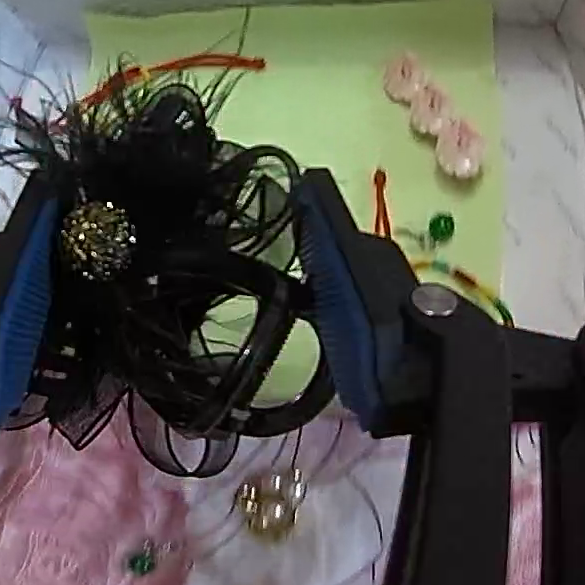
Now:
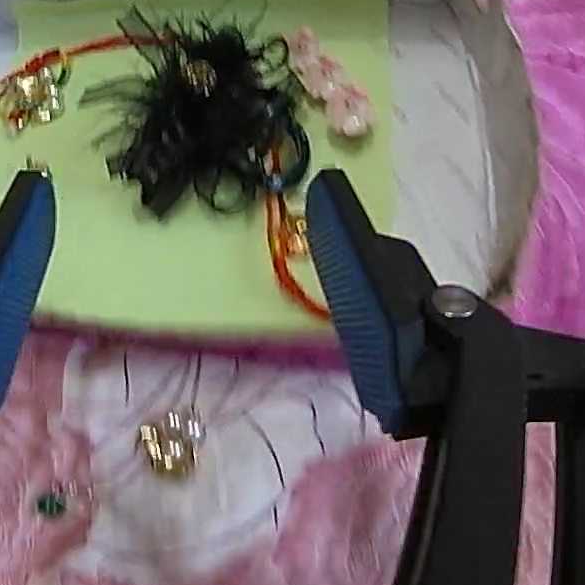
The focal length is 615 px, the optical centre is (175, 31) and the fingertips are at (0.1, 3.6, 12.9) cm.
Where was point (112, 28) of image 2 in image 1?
[198, 48]
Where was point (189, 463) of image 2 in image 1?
[288, 522]
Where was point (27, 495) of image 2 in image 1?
[117, 553]
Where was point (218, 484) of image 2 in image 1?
[318, 544]
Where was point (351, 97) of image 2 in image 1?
[462, 135]
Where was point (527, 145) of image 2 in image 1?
out of view
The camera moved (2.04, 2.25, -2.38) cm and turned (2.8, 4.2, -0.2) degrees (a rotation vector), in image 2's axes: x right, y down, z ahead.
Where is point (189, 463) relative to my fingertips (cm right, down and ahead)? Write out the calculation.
In image 1: (288, 522)
Lens distortion: too large to triangulate
Depth ≈ 16.8 cm
Right of the camera ≈ 0.5 cm
Down from the camera ≈ 14.4 cm
From the fingertips = (right, down, depth) - fingertips = (0.5, 14.4, 16.8) - (0.1, 3.6, 12.9) = (0.4, 10.8, 3.9) cm
If I closed now, would that point be between the fingertips? no
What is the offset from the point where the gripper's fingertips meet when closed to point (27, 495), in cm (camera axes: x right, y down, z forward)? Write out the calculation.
In image 1: (117, 553)
Lens distortion: too large to triangulate
Depth ≈ 17.0 cm
Right of the camera ≈ -5.3 cm
Down from the camera ≈ 16.7 cm
From the fingertips = (right, down, depth) - fingertips = (-5.3, 16.7, 17.0) - (0.1, 3.6, 12.9) = (-5.4, 13.1, 4.1) cm
If I closed now, would that point be between the fingertips? no
